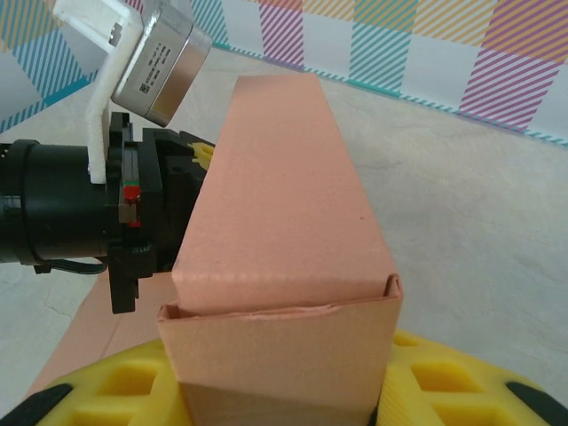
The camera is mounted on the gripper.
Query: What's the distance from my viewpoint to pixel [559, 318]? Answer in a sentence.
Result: Along the camera's viewing axis, pixel [559, 318] is 28.6 centimetres out.
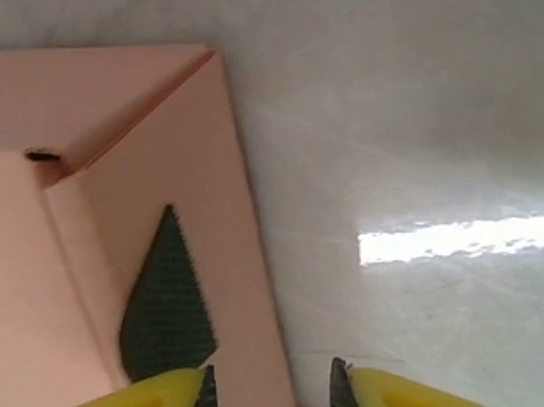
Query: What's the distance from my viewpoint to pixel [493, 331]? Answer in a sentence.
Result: Along the camera's viewing axis, pixel [493, 331] is 12.4 centimetres out.
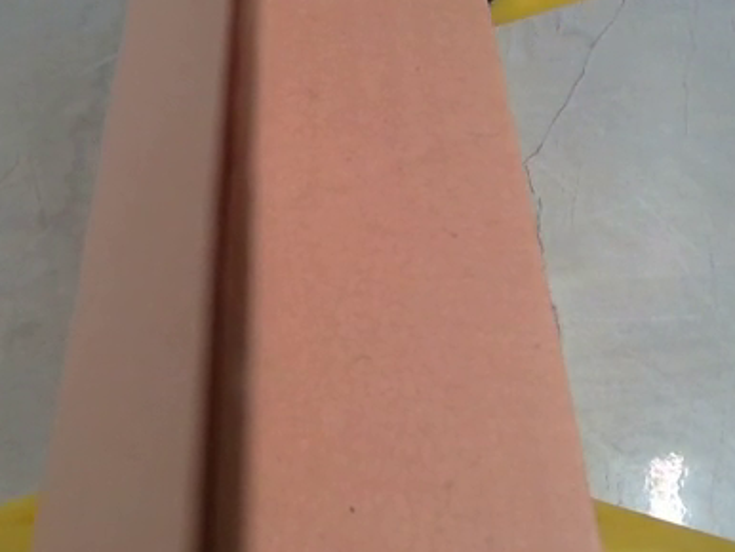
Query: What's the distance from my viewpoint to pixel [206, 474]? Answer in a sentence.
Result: Along the camera's viewing axis, pixel [206, 474] is 5.2 centimetres out.
